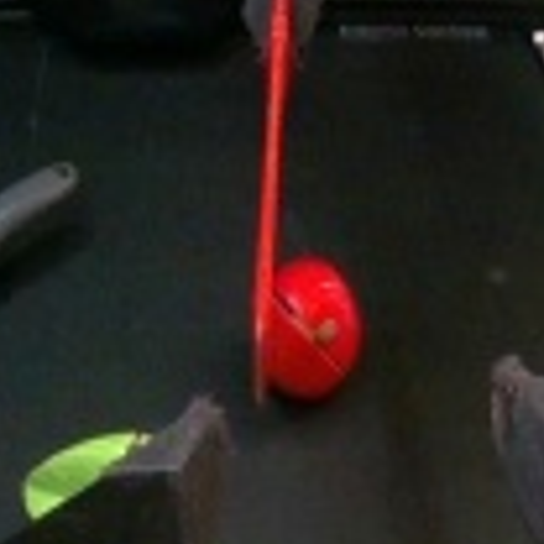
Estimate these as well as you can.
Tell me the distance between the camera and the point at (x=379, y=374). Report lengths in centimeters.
Roughly 44.0 cm.
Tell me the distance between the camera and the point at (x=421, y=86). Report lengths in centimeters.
Roughly 61.2 cm.
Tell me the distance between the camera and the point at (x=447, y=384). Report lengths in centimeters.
Roughly 43.7 cm.
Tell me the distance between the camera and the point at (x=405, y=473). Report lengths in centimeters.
Roughly 40.2 cm.
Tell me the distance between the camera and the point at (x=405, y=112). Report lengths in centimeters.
Roughly 59.0 cm.
